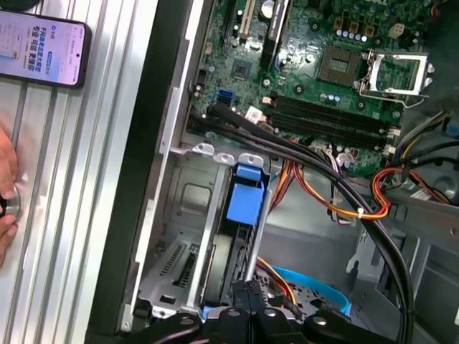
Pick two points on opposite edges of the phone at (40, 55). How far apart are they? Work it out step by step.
True size ~ 7.7 cm
Endpoints: (37, 81), (46, 17)
Size in pixels = sqrt((46 - 37)**2 + (81 - 17)**2) = 65 px
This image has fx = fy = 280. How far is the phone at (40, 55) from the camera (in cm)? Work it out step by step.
Distance from the camera = focal length * true size / size in pixels = 280 * 7.7 / 65 = 33.2 cm
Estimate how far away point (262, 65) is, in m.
0.297
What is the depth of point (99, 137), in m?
0.358
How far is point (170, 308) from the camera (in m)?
0.206
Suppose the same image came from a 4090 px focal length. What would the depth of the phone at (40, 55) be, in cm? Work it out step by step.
Distance from the camera = focal length * true size / size in pixels = 4090 * 7.7 / 65 = 484.5 cm
